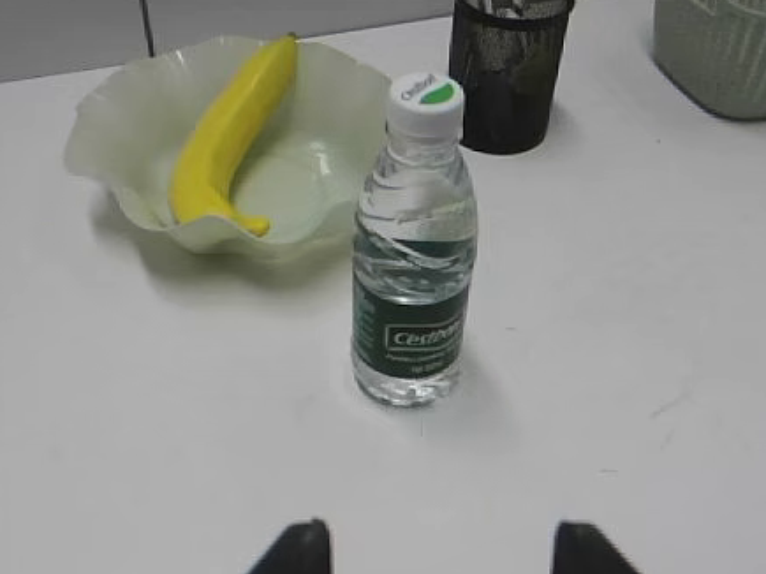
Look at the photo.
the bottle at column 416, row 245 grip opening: 55 mm.
